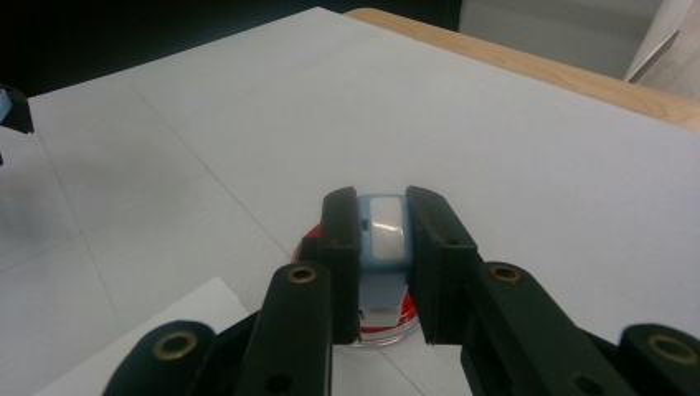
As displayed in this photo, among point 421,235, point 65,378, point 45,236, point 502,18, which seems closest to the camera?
point 421,235

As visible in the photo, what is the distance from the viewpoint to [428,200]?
3.72 inches

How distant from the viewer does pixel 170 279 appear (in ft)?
0.680

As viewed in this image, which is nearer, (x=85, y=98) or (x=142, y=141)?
(x=142, y=141)

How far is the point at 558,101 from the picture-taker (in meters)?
0.318

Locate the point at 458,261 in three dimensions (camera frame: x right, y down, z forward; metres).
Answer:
(0.022, 0.013, 0.074)

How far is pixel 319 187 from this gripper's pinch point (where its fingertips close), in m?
0.147

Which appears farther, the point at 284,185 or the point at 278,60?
the point at 278,60

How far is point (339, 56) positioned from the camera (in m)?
0.410

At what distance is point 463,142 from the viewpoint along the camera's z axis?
0.284 metres

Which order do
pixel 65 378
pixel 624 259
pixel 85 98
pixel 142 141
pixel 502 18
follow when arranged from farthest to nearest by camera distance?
pixel 502 18, pixel 85 98, pixel 142 141, pixel 624 259, pixel 65 378

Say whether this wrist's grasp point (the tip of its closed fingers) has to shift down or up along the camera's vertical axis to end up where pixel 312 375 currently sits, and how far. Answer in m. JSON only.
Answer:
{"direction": "down", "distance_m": 0.017}

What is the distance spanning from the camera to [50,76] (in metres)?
0.415

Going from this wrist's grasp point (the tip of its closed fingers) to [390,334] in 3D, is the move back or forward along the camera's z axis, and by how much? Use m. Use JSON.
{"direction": "forward", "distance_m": 0.055}

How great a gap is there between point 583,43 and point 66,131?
164.0cm

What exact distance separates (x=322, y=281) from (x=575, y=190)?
0.233 m

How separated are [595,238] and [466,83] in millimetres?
199

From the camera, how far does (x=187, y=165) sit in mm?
283

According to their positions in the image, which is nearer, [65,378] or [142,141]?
[65,378]

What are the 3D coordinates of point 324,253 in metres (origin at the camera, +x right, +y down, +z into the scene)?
(-0.005, 0.012, 0.076)

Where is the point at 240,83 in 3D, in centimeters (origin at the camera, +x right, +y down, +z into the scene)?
(-11.5, -12.0, 37.7)

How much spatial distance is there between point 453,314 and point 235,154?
24.9 cm

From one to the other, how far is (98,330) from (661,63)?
2248 millimetres

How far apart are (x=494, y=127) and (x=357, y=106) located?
121 mm

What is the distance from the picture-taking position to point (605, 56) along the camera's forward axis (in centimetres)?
136.3

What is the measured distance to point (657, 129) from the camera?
0.282 metres

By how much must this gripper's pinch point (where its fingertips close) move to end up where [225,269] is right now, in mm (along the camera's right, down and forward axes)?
(-81, 36, 98)
